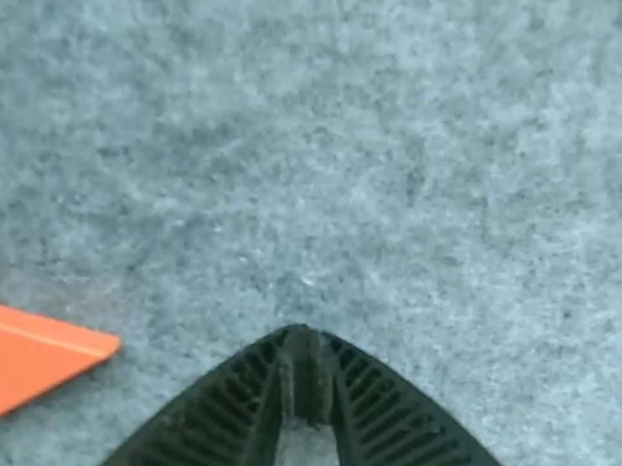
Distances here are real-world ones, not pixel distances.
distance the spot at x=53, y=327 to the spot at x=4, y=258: 0.017 m
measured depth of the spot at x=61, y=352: 0.110 m
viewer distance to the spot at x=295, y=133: 0.109 m
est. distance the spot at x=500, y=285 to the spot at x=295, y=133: 0.050 m
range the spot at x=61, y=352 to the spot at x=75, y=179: 0.032 m
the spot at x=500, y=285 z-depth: 0.112 m
